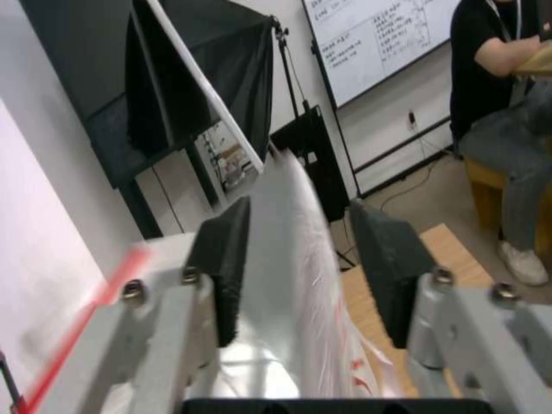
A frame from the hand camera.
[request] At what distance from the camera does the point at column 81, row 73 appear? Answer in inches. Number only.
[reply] 26.4
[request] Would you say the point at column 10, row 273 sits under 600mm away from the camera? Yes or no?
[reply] No
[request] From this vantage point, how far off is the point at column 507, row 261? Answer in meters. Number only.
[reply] 1.375
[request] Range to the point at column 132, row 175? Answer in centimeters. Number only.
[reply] 76.2
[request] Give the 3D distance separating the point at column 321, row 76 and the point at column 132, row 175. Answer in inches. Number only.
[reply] 74.9
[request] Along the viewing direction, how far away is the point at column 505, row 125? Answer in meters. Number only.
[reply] 1.260
